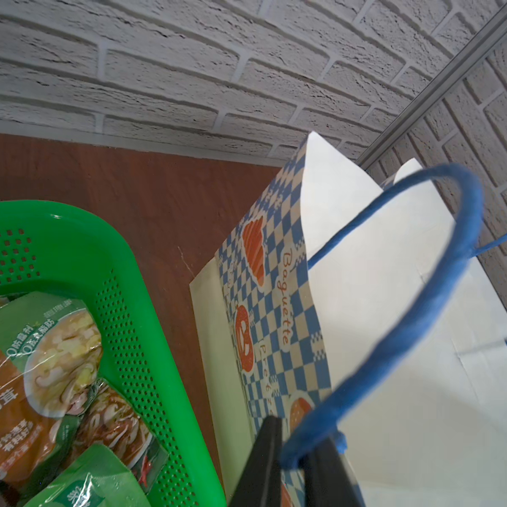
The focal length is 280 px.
Would the large green packet located at (96, 483) sit on the left once the photo is rotated through 180 degrees? Return JSON.

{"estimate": "no"}

Which way, right or left, should you tell someone standing in front of the camera and facing it to turn so the large green packet located at (96, 483) is straight ahead? Return JSON.

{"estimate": "right"}

